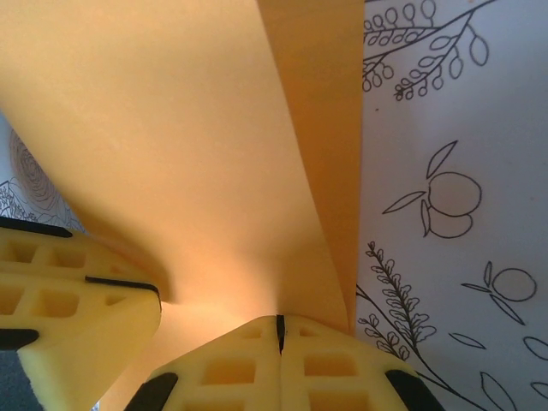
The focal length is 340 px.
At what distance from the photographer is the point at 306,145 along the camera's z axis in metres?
0.07

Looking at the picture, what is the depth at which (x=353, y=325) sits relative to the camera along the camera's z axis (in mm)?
83

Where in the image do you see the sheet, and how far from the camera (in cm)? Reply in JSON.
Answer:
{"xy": [171, 145], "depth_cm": 9.3}

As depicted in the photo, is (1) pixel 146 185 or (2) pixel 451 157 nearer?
(2) pixel 451 157

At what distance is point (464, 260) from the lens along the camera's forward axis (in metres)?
0.07

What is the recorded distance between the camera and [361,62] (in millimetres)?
67

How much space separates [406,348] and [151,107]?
0.296ft

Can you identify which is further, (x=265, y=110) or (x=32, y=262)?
(x=32, y=262)

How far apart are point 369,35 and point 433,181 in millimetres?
31

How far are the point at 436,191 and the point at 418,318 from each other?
0.03 meters

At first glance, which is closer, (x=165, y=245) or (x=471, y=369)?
(x=471, y=369)

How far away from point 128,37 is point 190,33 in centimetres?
2.0

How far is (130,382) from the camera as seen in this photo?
0.14m

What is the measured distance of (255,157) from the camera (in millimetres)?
81

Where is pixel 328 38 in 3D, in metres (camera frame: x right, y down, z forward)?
(0.011, -0.034, 0.068)

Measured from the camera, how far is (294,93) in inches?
2.89

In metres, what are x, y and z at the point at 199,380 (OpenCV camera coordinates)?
(-0.014, 0.032, 0.061)

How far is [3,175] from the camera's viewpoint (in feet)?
0.53
